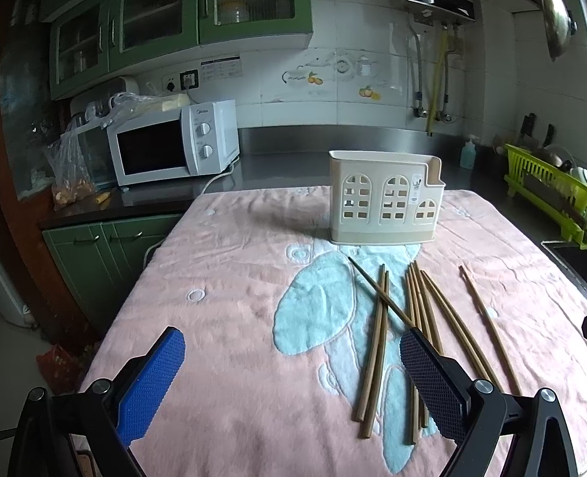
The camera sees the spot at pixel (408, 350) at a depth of 10.1 cm.
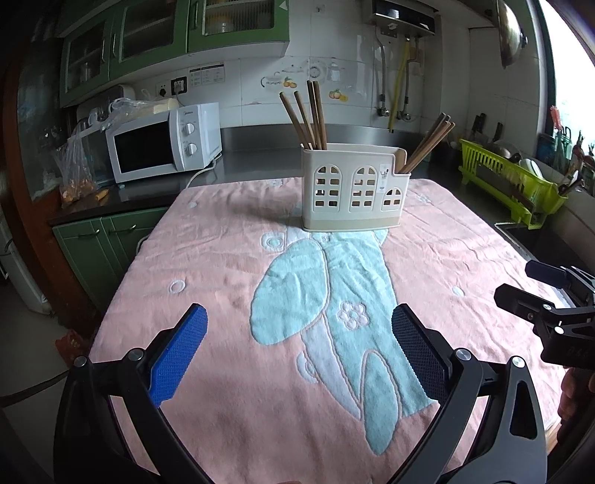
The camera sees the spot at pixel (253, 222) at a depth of 42.5 cm.
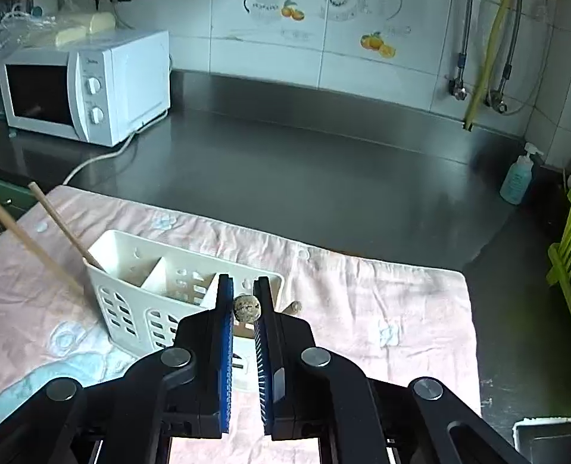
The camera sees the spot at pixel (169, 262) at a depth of 36.8 cm.
